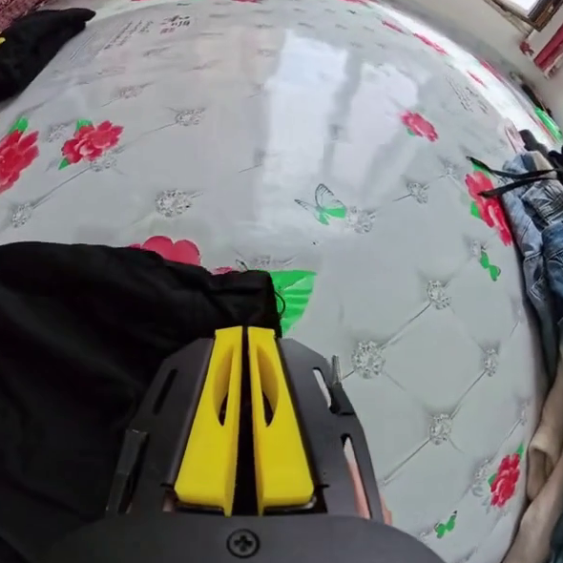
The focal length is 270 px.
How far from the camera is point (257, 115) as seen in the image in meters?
0.415

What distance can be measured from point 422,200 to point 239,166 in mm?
299

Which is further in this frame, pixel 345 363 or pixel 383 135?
pixel 383 135

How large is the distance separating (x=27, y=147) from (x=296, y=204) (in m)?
0.505

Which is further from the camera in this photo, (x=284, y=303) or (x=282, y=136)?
(x=282, y=136)

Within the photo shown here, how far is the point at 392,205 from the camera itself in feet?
1.321

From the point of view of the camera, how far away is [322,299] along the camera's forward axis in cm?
32.2

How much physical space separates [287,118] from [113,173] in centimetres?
29.1

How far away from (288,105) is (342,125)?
9.8 centimetres

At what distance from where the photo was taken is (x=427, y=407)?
1.013ft

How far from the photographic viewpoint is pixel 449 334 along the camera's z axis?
35.2 cm

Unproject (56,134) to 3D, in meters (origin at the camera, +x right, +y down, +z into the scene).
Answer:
(-0.384, -0.298, 0.345)

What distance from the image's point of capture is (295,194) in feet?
1.210

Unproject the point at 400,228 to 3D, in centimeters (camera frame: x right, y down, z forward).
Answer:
(17.9, -8.4, 39.0)

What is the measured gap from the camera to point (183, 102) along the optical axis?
404mm

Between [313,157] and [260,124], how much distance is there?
104 millimetres

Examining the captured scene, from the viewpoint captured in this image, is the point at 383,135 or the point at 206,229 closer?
the point at 206,229

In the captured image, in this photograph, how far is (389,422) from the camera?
0.292 metres

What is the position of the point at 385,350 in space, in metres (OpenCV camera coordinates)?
(0.132, 0.081, 0.320)

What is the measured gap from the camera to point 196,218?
328 mm

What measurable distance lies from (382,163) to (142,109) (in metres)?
0.414
